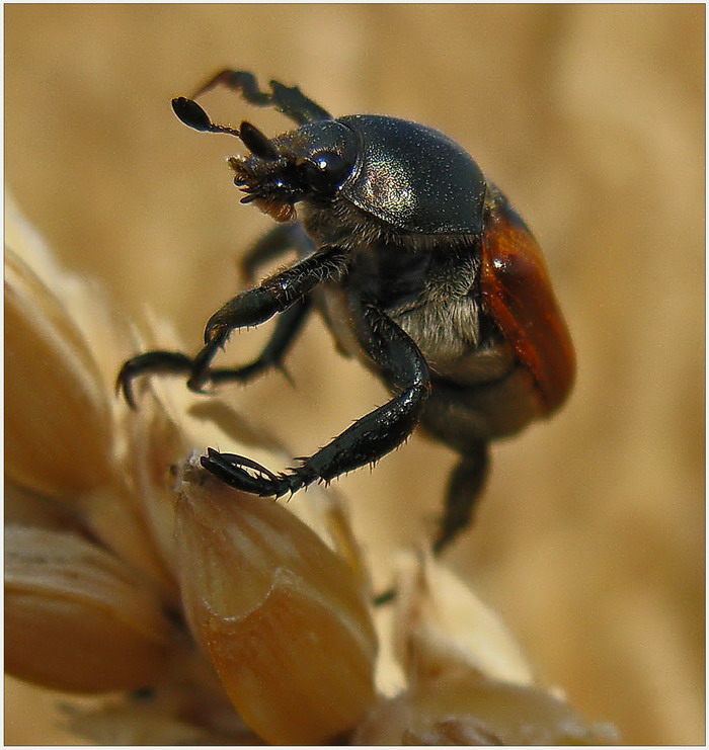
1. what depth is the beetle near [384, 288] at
39 millimetres
